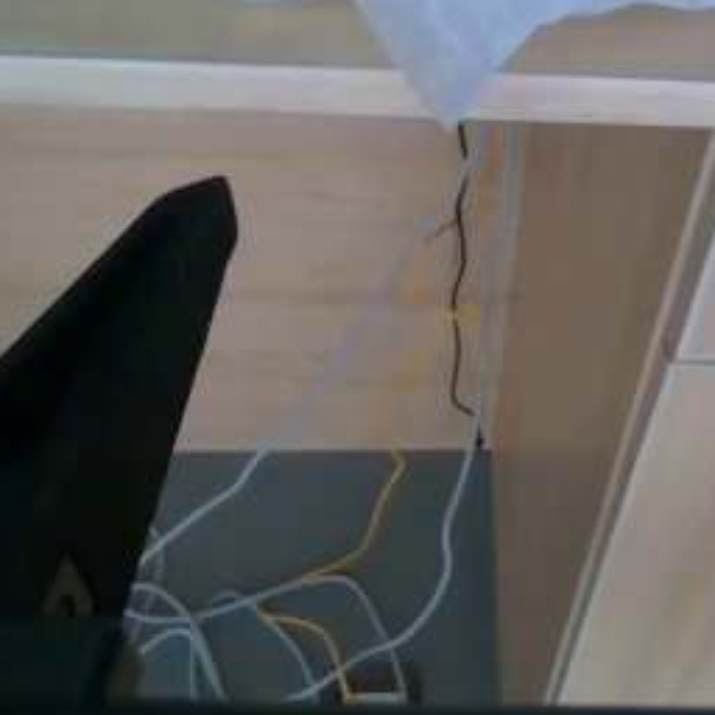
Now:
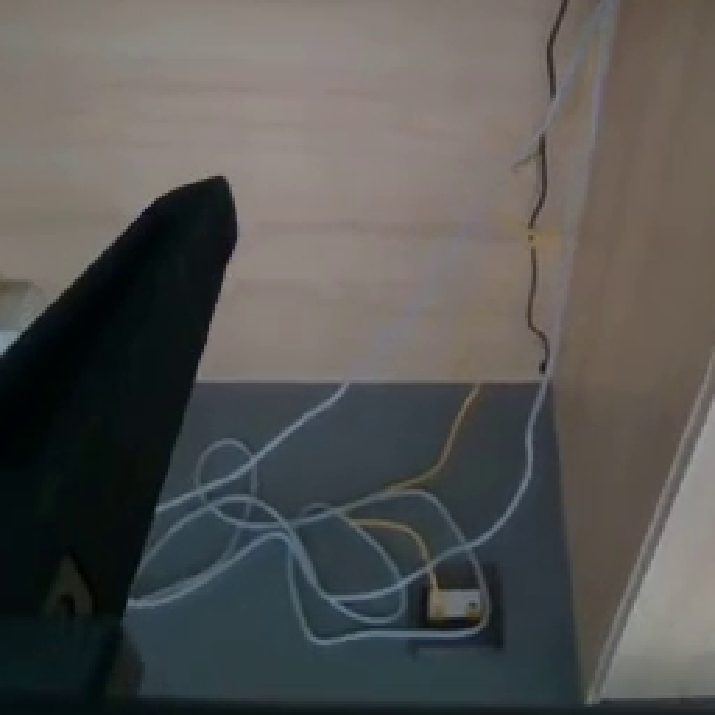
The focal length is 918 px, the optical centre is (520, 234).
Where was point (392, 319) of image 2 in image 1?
[311, 389]
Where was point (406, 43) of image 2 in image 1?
hidden
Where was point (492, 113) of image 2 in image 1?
[403, 178]
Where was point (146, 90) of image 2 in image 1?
[13, 157]
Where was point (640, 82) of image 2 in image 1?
[547, 163]
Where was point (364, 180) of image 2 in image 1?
[267, 248]
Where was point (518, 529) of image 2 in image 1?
[444, 621]
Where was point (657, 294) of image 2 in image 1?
[559, 414]
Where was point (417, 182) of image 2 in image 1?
[326, 251]
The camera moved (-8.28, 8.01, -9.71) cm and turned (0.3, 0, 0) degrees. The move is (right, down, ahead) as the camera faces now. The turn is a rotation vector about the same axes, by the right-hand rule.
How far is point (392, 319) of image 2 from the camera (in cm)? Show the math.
In image 1: (311, 389)
Lens distortion: small
Without the rotation = (311, 389) rotated by (-0.3, 0, 0) degrees = (311, 394)
Disparity in x = 311 - 392 = -81 px
Pixels from centre = 311 - 520 = -209 px
Depth = (focal length * move right - pixels from centre * move ahead) / disparity = (918 * (-8.28) - (-209) * (-9.71)) / (-81) = (-7601.04 - 2029.39) / (-81) = -9630.43 / (-81) = 118.9 cm
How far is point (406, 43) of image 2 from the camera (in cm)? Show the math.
In image 1: hidden, so can't triangulate
Depth: about 91.6 cm
